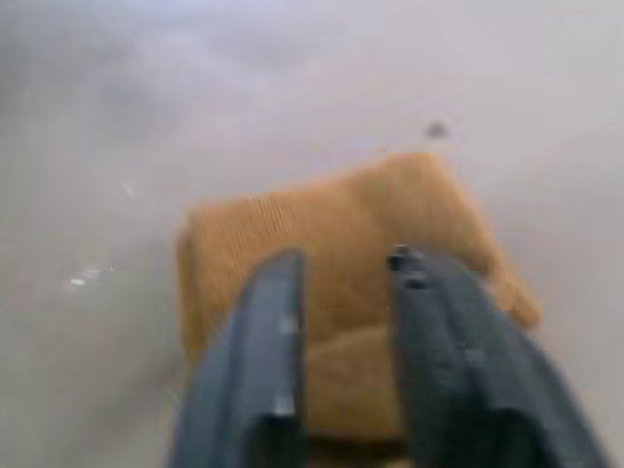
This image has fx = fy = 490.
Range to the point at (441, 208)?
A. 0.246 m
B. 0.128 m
B.
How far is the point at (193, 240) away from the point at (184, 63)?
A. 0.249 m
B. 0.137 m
B.
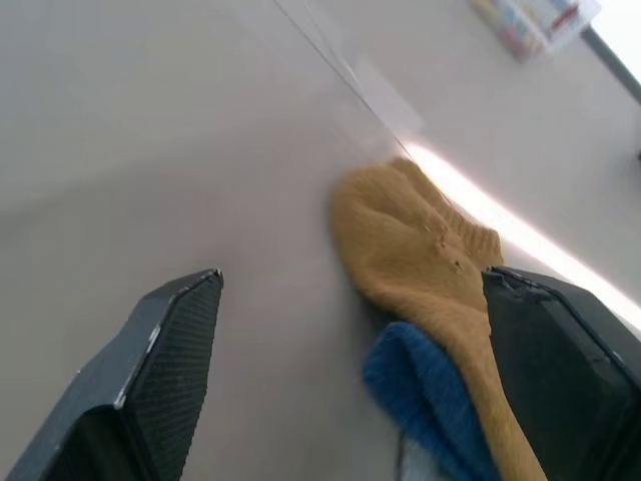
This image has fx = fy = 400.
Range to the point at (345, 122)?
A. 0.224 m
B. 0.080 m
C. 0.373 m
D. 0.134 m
A.
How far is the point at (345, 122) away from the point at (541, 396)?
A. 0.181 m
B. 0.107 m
A.
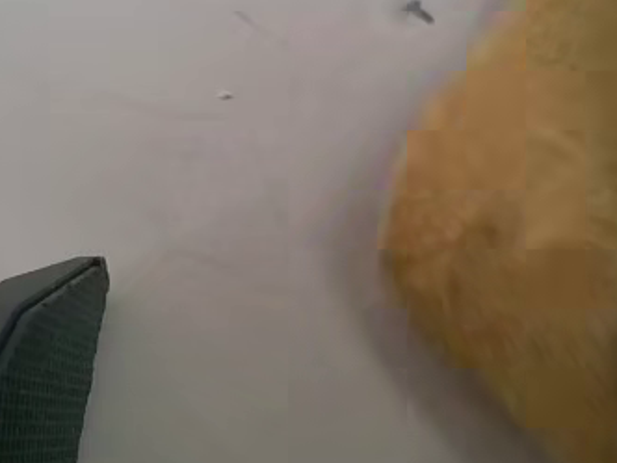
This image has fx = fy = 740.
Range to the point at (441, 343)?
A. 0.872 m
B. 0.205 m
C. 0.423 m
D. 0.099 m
D.
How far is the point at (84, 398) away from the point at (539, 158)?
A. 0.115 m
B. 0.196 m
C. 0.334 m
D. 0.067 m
D.
